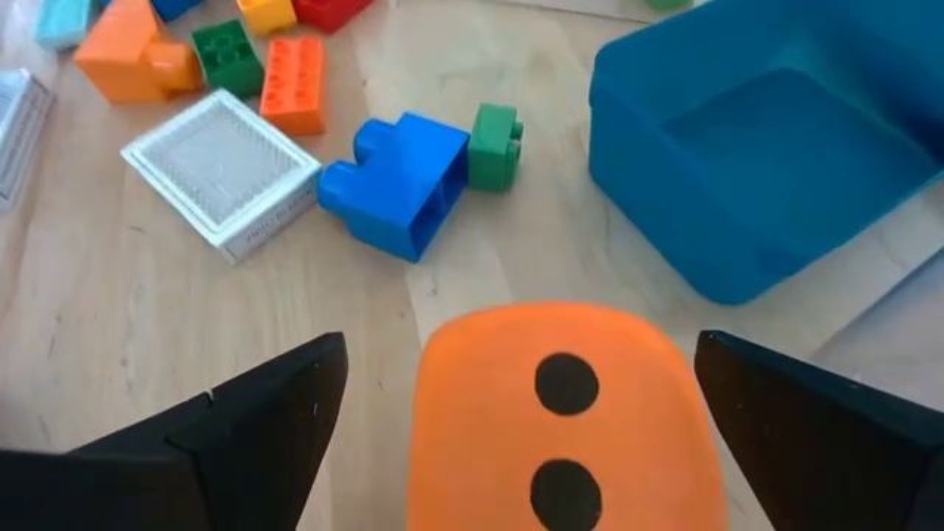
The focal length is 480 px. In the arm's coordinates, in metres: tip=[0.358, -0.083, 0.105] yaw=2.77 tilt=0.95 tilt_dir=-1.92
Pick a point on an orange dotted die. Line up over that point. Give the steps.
Orange dotted die: pixel (561, 421)
Where the gripper would land: (517, 382)
Error right in the image ≈ 0.011 m
Error up in the image ≈ -0.011 m
Image right, in the arm's axes = (cos(yaw), sin(yaw)) = (cos(2.77), sin(2.77)) = (-0.932, 0.363)
Image up, in the arm's axes = (-sin(yaw), cos(yaw)) = (-0.363, -0.932)
Move = error right × image right + error up × image up = 0.011 × (-0.932, 0.363) + (-0.011) × (-0.363, -0.932) = (-0.006, 0.014) m
Target = tip + move = (0.358, -0.083) + (-0.006, 0.014) = (0.352, -0.069) m
Distance to move = √((-0.006)² + 0.014²) = 0.015 m
Lined up before the move (within 0.02 m)? 0.015 < 0.02, so yes
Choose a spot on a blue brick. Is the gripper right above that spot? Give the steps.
Blue brick: pixel (393, 180)
Where the gripper would land: (517, 382)
Error right in the image ≈ -0.051 m
Error up in the image ≈ 0.111 m
Image right, in the arm's axes = (cos(yaw), sin(yaw)) = (cos(2.77), sin(2.77)) = (-0.932, 0.363)
Image up, in the arm's axes = (-sin(yaw), cos(yaw)) = (-0.363, -0.932)
Move = error right × image right + error up × image up = -0.051 × (-0.932, 0.363) + 0.111 × (-0.363, -0.932) = (0.007, -0.122) m
Target = tip + move = (0.358, -0.083) + (0.007, -0.122) = (0.365, -0.205) m
Distance to move = √(0.007² + (-0.122)²) = 0.122 m
Lined up (within 0.02 m)? 0.122 ≥ 0.02, so no
